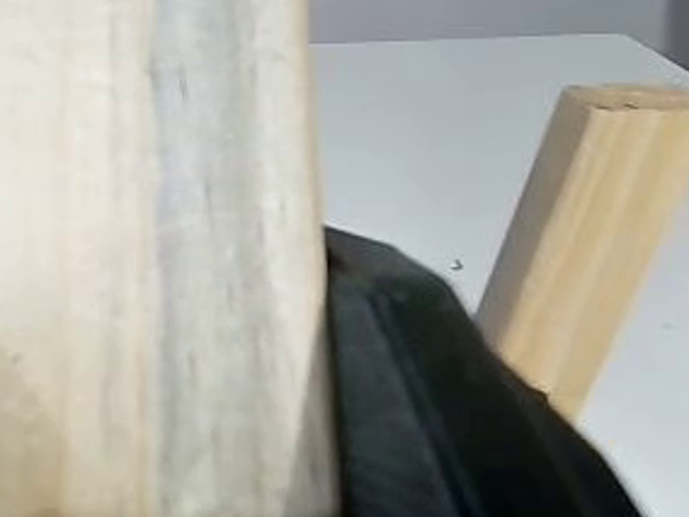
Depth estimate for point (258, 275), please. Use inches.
2.9
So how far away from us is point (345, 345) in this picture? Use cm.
7.4
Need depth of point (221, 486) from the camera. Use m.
0.069
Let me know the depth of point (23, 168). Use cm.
7.2
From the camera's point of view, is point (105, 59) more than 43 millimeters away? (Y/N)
Y
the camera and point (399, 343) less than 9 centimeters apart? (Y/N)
Y
